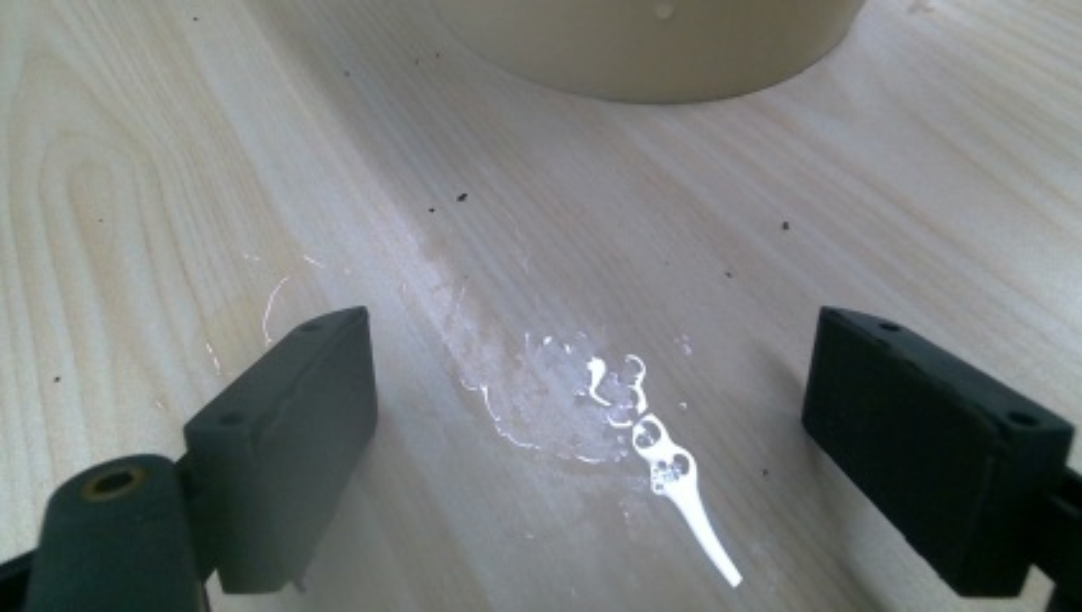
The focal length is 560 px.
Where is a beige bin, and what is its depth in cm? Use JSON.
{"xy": [618, 49], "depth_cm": 12.9}
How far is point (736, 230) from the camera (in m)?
0.12
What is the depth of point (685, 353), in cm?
10.9
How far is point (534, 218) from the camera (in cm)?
12.5
